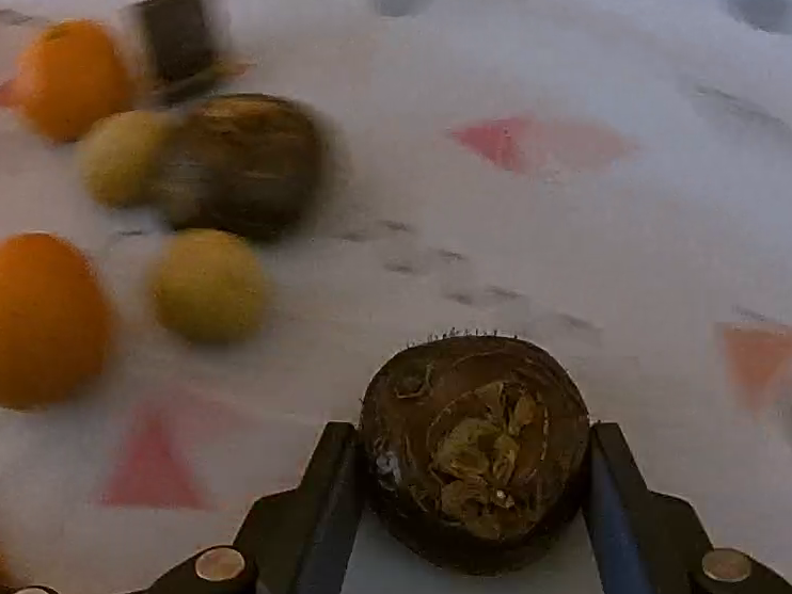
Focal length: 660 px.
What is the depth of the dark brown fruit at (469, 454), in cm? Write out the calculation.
Actual span: about 3.7 cm
Edges: (364, 454), (586, 454)
Span in the image = 586 - 364 = 222 px
Distance = focal length * actual span / span in the image = 660 * 3.7 / 222 = 11.0 cm
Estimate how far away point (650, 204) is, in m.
0.169
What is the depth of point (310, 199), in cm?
15.6
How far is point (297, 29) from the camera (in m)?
0.216
